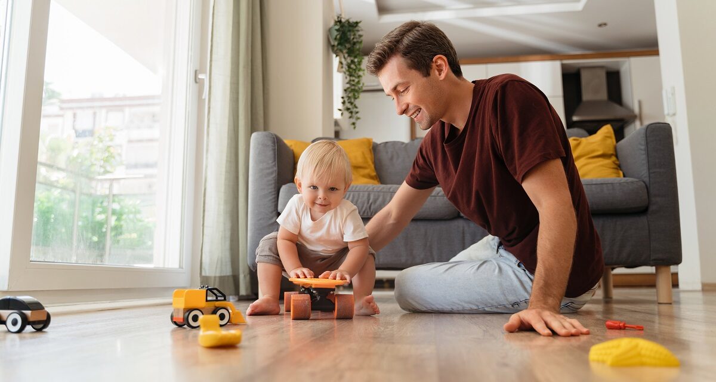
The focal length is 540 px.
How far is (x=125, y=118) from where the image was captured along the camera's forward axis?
8.12 feet

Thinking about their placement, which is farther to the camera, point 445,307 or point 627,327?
point 445,307

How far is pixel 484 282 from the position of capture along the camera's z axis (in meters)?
1.69

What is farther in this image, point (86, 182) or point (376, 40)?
point (376, 40)

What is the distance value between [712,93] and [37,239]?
159 inches

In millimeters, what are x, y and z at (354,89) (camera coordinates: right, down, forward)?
(-27, -832, 4445)

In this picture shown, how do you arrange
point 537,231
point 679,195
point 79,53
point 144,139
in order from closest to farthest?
point 537,231 < point 79,53 < point 144,139 < point 679,195

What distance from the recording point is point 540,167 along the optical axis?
122 centimetres

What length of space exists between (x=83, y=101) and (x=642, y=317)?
2097 mm

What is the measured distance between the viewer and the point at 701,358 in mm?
777

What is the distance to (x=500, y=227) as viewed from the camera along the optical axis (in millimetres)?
1587

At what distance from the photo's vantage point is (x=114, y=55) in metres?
2.41

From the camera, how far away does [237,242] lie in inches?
117

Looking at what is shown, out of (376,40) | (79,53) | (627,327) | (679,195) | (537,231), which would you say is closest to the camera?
(627,327)

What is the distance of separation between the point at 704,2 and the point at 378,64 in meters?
3.35

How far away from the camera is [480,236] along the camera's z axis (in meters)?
2.50

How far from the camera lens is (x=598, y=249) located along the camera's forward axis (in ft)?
5.12

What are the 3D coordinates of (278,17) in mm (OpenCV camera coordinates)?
(-565, -1234, 3855)

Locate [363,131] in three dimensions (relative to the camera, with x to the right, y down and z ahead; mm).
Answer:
(61, -717, 6559)

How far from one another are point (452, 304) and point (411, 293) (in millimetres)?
139

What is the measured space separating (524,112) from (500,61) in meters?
5.56

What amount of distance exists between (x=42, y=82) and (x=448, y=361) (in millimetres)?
1690

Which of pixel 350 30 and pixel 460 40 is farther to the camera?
pixel 460 40
